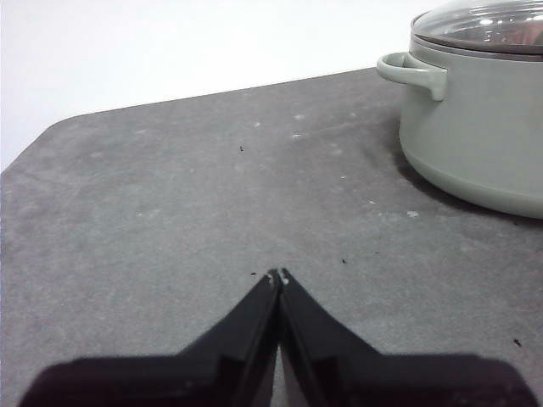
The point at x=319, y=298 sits 10.9 inches from the camera.
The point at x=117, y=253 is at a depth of 13.8 inches.
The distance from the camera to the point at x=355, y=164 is 17.3 inches.
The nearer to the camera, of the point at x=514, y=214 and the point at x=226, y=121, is the point at x=514, y=214.
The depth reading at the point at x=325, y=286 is 11.3 inches.
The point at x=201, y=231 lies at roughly 14.3 inches from the camera.
